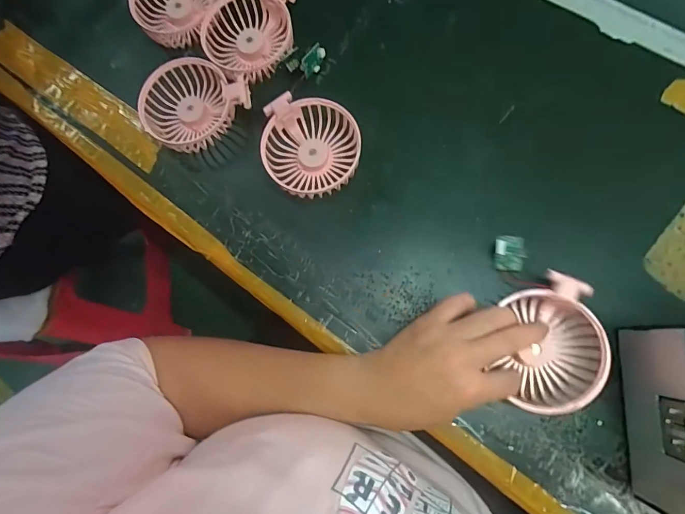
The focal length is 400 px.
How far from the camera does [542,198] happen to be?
16.50 inches

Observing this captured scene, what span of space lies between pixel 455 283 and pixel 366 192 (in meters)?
0.116

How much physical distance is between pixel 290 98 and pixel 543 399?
34.0 cm

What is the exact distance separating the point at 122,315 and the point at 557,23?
2.933 feet

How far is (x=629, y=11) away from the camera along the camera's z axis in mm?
395

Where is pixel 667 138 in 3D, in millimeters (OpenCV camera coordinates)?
(291, -107, 372)

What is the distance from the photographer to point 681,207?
13.93 inches

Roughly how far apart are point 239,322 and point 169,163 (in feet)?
3.773

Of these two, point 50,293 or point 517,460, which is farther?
point 50,293

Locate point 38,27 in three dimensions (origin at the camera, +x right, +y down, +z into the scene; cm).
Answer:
(-33.3, -25.1, 42.3)

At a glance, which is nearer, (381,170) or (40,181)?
(381,170)

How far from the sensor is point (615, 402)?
12.89 inches

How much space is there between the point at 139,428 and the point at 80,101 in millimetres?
365

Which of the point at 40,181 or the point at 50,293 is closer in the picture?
the point at 40,181

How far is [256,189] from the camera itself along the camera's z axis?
0.386 metres

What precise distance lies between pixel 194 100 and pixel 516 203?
1.132 ft

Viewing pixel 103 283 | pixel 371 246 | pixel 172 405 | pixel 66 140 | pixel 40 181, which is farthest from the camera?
pixel 103 283

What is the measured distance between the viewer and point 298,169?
15.00 inches

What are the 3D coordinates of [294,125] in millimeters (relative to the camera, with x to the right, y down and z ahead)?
(-47, -127, 383)

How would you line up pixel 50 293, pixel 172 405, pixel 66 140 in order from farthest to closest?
pixel 50 293, pixel 66 140, pixel 172 405

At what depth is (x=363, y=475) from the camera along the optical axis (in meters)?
0.251

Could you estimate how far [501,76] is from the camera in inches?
16.21

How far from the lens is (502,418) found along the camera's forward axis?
0.333 metres
